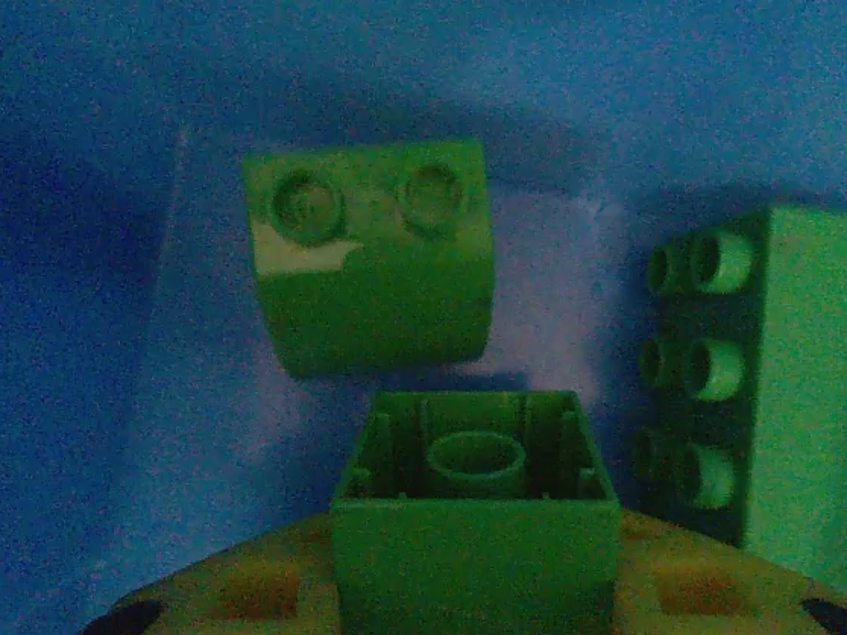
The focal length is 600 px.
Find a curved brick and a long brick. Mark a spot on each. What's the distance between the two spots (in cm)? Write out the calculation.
Curved brick: at (372, 259), depth: about 7.8 cm
Long brick: at (770, 386), depth: about 8.2 cm
Offset in the image plane: about 5.7 cm
Depth offset = 8.2 - 7.8 = 0.4 cm
Total distance = sqrt(offset in the image plane^2 + depth offset^2) = sqrt(5.7^2 + 0.4^2) = 5.7 cm
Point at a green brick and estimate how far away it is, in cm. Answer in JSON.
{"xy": [474, 547], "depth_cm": 6.3}
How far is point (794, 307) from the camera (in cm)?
8.2
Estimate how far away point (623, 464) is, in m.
0.113
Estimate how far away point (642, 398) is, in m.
0.113
